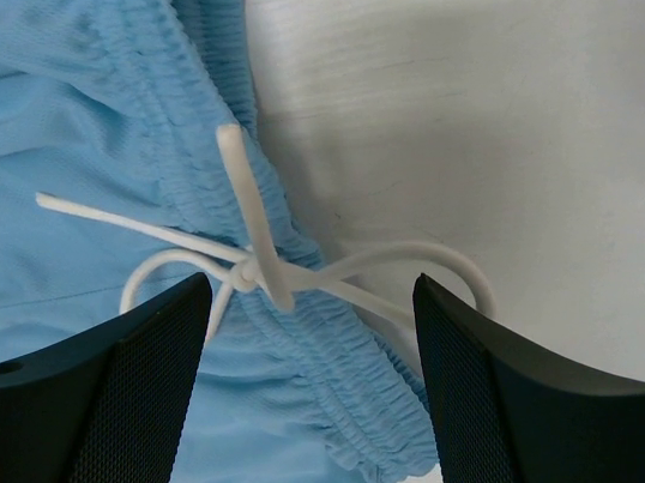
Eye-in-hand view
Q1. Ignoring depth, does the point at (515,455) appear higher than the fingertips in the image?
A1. No.

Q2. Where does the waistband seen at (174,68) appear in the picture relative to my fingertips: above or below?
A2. The waistband seen at (174,68) appears above the fingertips in the picture.

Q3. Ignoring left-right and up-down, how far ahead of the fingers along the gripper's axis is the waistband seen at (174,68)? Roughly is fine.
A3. 7 cm.

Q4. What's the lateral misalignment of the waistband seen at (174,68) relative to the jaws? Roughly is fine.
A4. 5 cm left, more or less.

